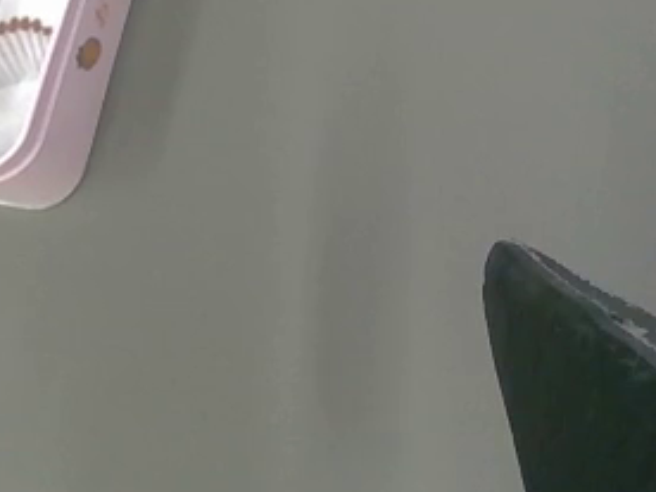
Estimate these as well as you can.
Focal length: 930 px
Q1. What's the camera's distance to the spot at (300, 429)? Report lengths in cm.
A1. 34.1 centimeters

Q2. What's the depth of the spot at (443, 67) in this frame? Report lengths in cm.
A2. 36.2 centimeters

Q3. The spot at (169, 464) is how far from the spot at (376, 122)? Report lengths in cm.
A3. 14.9 centimeters

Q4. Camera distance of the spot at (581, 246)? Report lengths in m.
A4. 0.344 meters

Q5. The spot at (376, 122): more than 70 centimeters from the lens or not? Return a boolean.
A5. False

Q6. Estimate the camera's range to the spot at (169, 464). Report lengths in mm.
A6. 343 millimeters

